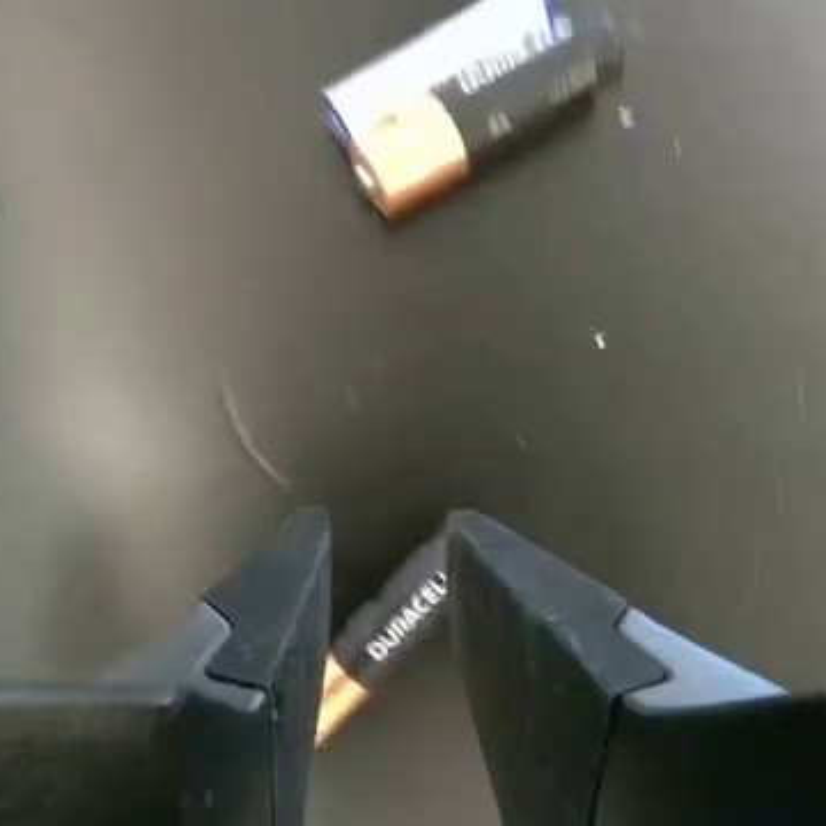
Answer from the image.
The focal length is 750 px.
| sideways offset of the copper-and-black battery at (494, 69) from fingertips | 1.8 cm right |
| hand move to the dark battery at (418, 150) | 0.6 cm right; 5.5 cm up; 3.2 cm forward |
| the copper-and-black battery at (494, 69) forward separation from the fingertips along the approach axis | 3.6 cm |
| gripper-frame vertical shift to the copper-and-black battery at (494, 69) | 6.8 cm up |
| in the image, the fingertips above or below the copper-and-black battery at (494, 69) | below |
